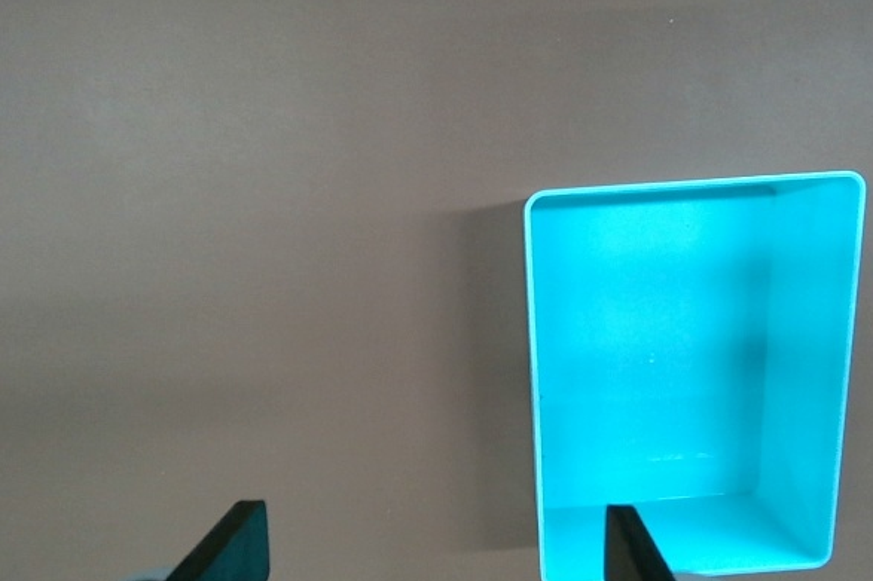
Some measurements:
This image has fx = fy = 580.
**Question:** What tool-frame translation puts the tip on the teal bin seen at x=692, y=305?
**Answer:** Go 20.6 centimetres to the right, 2.1 centimetres up and 35.8 centimetres forward.

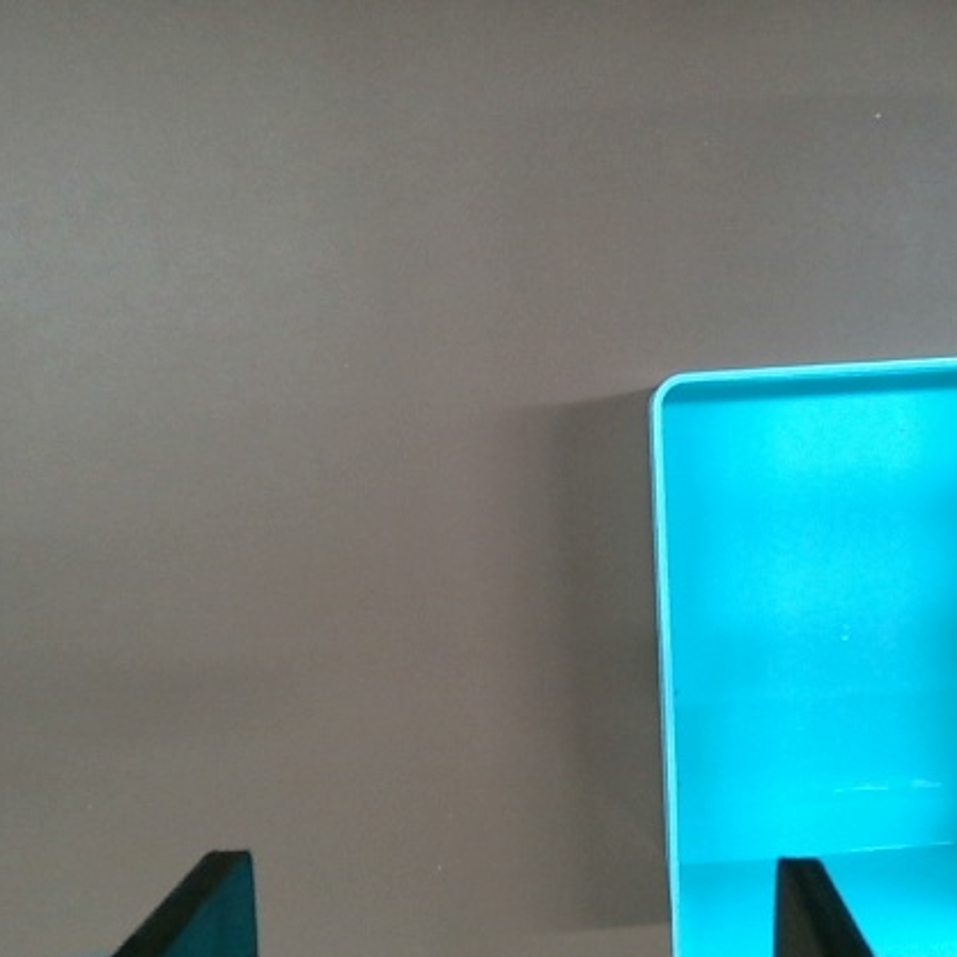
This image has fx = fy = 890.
**Question:** What tool-frame translation puts the tip on the teal bin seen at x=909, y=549?
**Answer:** Go 20.7 centimetres to the right, 2.1 centimetres up and 36.1 centimetres forward.

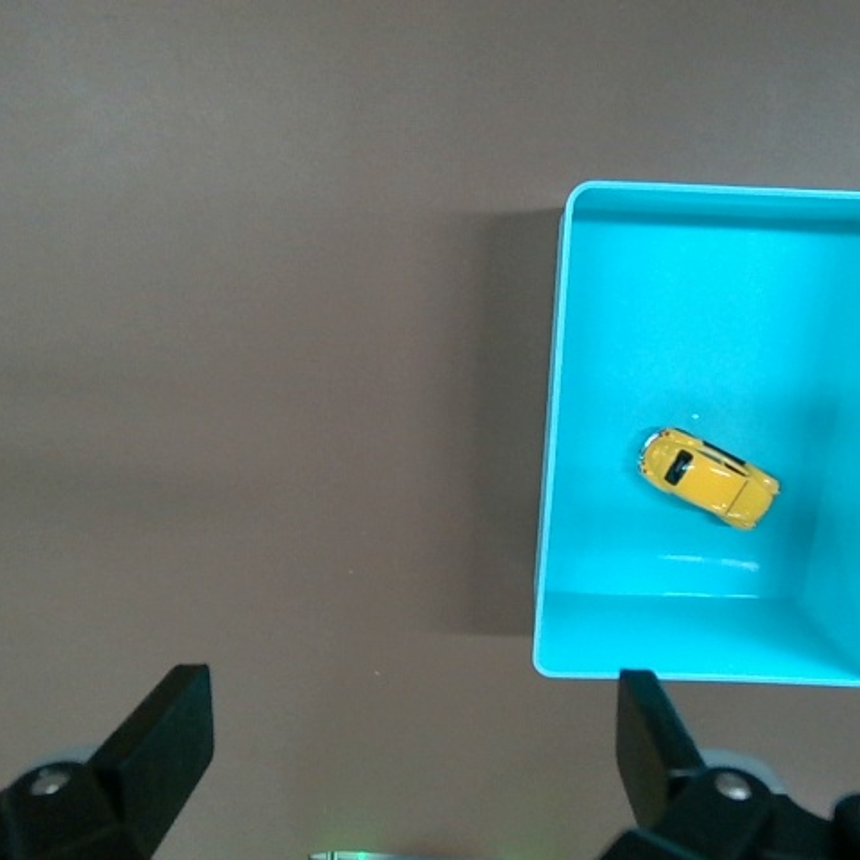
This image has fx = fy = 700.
**Question:** What tool-frame translation puts the tip on the teal bin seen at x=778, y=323?
**Answer:** Go 24.2 centimetres to the right, 10.0 centimetres up and 35.3 centimetres forward.

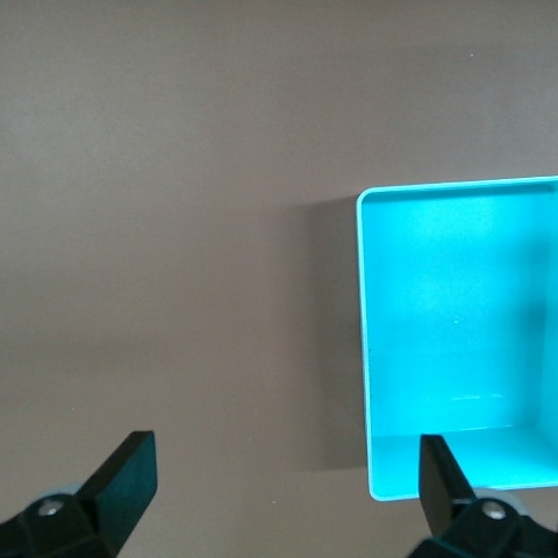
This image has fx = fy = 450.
**Question:** What tool-frame translation puts the tip on the teal bin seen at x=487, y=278?
**Answer:** Go 20.6 centimetres to the right, 2.1 centimetres up and 35.8 centimetres forward.

